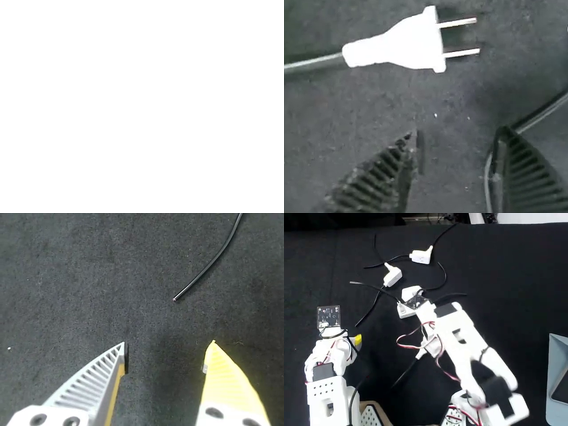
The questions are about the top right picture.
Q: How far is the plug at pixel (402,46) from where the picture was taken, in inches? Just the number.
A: 5.1
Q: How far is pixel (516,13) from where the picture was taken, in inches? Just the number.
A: 4.9
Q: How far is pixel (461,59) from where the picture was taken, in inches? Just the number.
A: 5.4
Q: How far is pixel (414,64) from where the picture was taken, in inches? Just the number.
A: 5.3
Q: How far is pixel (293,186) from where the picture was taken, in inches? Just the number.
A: 7.7
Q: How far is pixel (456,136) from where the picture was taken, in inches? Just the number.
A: 6.3
